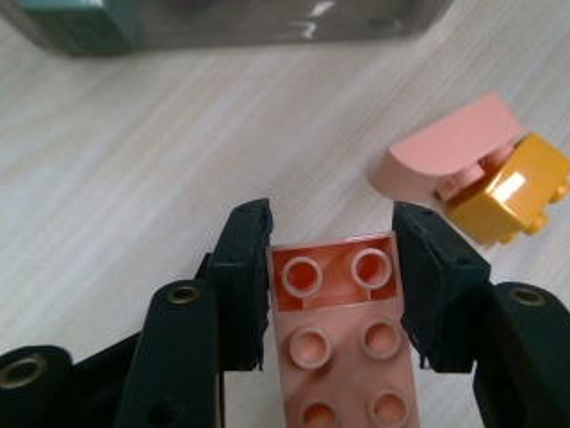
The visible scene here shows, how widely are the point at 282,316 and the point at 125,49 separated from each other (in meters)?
0.151

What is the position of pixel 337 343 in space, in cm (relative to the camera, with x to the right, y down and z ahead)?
(1.2, 3.0, 9.0)

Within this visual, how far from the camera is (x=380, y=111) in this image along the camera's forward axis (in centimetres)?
17.2

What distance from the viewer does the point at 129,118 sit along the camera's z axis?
0.171 meters

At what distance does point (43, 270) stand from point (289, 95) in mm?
124

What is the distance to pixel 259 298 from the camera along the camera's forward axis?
3.26 inches

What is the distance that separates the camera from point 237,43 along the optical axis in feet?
0.593

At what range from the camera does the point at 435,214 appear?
0.312ft

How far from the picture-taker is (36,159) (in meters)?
0.166

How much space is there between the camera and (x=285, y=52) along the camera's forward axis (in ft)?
0.591

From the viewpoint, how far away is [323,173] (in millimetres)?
164

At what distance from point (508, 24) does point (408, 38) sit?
52mm

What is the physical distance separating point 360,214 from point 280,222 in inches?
1.30

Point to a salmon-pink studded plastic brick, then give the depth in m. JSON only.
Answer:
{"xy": [341, 329], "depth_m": 0.090}

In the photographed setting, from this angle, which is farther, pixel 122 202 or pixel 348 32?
pixel 348 32

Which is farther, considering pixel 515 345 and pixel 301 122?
pixel 301 122

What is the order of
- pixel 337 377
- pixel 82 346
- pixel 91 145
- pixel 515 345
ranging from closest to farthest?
pixel 515 345 < pixel 337 377 < pixel 82 346 < pixel 91 145

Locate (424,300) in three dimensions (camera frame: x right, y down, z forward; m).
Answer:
(0.030, 0.018, 0.080)

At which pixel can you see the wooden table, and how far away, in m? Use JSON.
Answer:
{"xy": [56, 179], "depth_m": 0.164}
